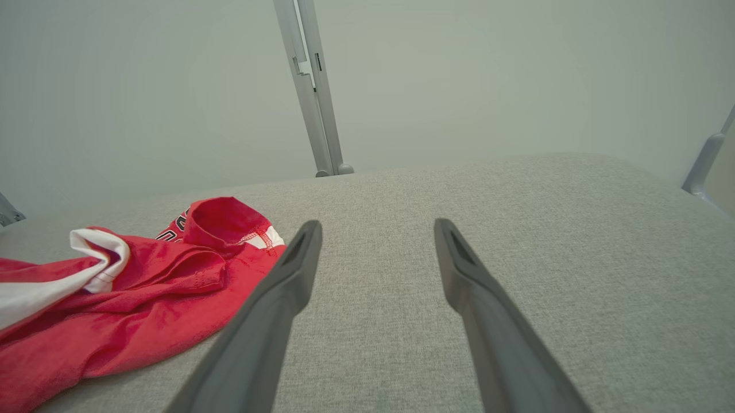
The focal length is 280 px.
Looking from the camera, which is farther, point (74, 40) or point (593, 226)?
point (74, 40)

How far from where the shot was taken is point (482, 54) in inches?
23.06

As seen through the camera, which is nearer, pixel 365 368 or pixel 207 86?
pixel 365 368

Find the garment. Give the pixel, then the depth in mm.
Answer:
(144,287), 225 mm

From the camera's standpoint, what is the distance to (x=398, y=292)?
0.22 metres

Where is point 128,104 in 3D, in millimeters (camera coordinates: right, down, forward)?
(-558, -239, 644)

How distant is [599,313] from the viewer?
18.8 cm

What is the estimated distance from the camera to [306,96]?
63.6cm

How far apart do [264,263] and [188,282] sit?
0.06 meters

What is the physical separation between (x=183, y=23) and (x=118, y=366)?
2.104 feet

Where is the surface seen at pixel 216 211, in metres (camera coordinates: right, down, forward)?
(-0.147, 0.006, 0.275)

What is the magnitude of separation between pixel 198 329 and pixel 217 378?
19.0 centimetres

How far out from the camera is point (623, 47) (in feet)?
1.85

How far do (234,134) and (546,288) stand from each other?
0.70m

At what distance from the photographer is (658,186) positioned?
1.015 ft

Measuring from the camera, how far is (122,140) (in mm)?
695

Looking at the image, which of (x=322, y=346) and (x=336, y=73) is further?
(x=336, y=73)

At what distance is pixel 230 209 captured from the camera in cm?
28.5
